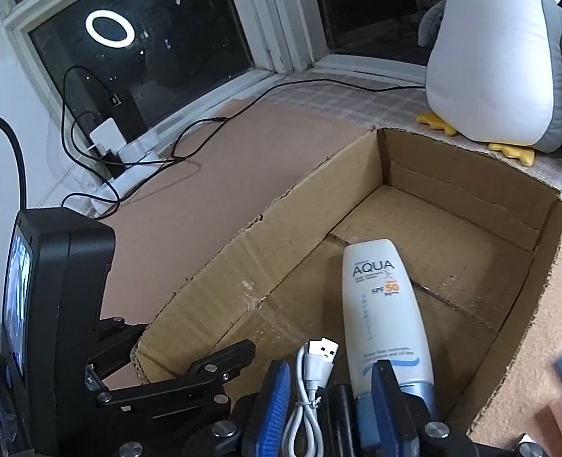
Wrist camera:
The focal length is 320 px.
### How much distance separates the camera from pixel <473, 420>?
About 3.6 inches.

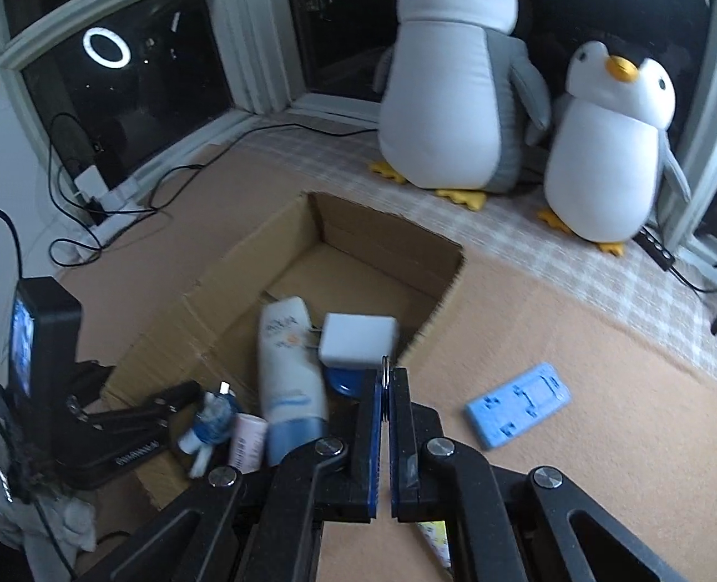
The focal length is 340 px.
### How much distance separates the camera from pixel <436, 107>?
About 11.6 inches.

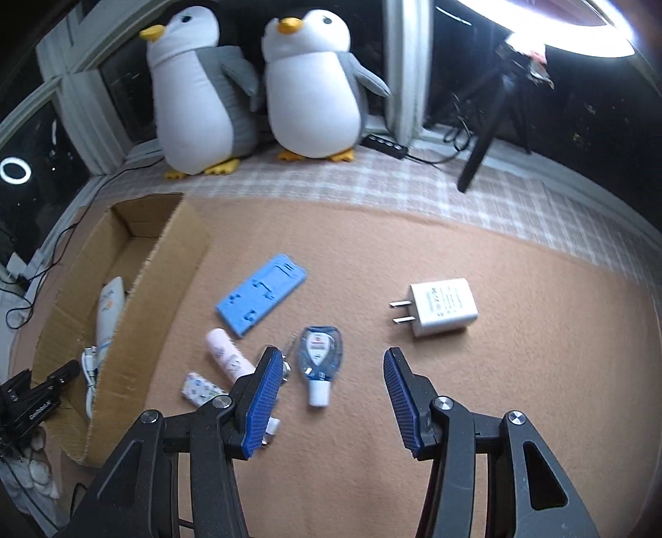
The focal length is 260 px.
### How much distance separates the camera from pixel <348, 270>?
About 8.4 inches.

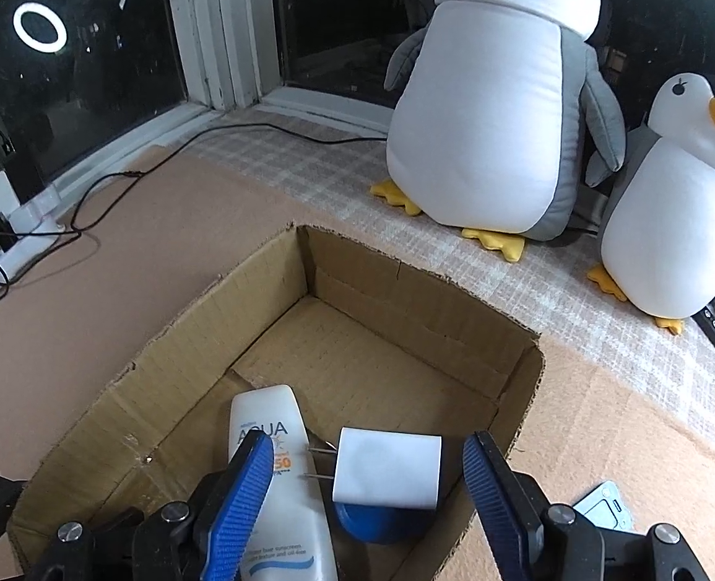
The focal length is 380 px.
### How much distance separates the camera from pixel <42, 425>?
About 8.0 inches.

